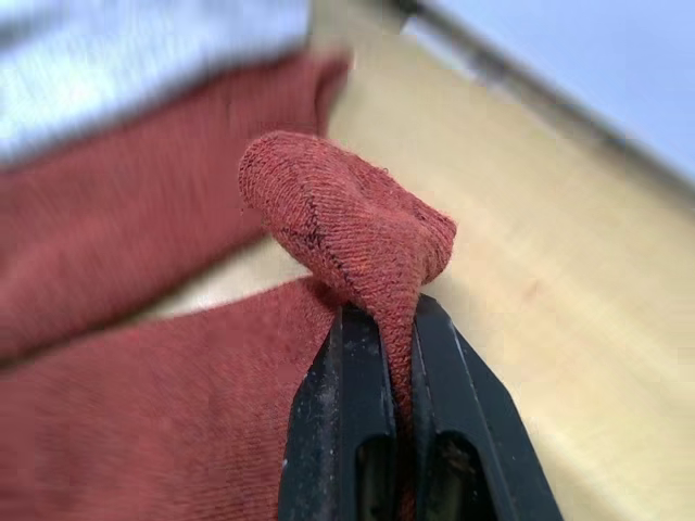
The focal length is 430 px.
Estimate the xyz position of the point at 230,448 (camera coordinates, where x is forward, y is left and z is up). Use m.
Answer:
(0.090, 0.025, -0.041)

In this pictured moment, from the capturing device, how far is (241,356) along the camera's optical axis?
107 mm

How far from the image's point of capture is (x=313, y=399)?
65 mm

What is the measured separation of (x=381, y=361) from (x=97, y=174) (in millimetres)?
130

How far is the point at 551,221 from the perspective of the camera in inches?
7.10

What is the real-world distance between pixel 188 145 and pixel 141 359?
0.085 meters

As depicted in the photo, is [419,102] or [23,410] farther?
[419,102]

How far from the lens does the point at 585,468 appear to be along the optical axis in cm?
13.8

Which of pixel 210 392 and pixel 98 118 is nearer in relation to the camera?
pixel 210 392

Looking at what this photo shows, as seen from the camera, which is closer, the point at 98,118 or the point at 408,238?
the point at 408,238

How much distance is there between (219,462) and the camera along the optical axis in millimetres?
88

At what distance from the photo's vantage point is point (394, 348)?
71mm

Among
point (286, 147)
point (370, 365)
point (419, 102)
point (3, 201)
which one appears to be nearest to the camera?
point (370, 365)

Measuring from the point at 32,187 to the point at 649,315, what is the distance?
0.751 feet

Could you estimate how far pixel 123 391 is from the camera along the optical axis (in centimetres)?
10.4

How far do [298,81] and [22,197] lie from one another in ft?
0.369

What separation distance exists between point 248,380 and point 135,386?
29 mm

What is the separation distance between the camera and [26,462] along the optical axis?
0.096m

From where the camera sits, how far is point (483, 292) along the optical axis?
0.164 metres

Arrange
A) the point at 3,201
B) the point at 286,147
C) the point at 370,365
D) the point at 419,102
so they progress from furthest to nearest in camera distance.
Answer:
the point at 419,102 > the point at 3,201 > the point at 286,147 > the point at 370,365

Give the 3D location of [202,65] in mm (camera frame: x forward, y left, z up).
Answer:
(173, 59, 79)

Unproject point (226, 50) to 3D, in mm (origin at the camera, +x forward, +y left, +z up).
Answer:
(177, 51, 87)
